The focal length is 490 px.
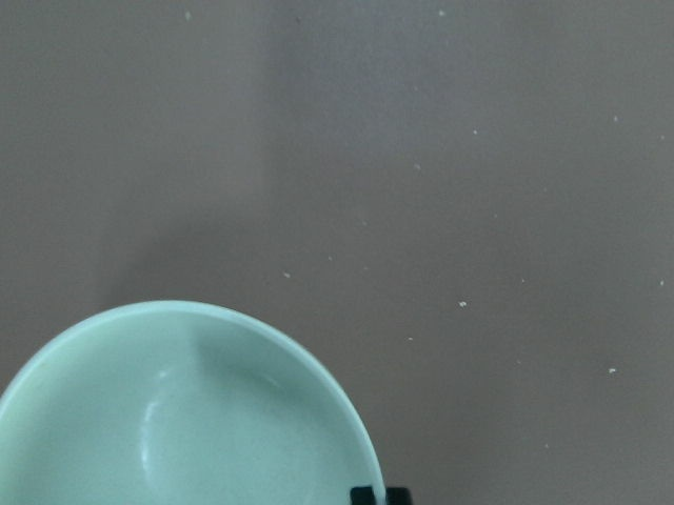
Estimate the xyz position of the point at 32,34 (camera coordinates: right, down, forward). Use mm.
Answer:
(-165, -117, 261)

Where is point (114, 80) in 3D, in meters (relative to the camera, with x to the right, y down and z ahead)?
(-0.119, -0.090, 0.258)

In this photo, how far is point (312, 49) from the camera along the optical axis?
25.4 cm

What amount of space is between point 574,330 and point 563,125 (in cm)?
10.2

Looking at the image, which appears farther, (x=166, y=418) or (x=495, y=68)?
(x=495, y=68)

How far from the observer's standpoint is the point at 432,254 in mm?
244

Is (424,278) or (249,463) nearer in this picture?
(249,463)

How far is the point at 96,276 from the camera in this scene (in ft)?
0.822

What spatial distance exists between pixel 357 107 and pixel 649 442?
0.217 metres

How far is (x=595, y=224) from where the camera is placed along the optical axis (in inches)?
9.48

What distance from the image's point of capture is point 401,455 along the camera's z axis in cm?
23.7

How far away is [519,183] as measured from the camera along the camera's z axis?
0.244 m

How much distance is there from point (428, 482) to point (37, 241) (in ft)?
0.763

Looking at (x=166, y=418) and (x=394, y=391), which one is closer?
(x=166, y=418)

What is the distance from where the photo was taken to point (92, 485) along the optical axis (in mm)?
199

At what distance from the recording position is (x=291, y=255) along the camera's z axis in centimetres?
24.7

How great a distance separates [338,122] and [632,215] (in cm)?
15.3

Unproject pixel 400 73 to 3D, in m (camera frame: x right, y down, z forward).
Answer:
(0.032, -0.092, 0.251)

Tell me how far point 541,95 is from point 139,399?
0.240 metres

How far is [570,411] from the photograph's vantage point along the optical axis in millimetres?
235
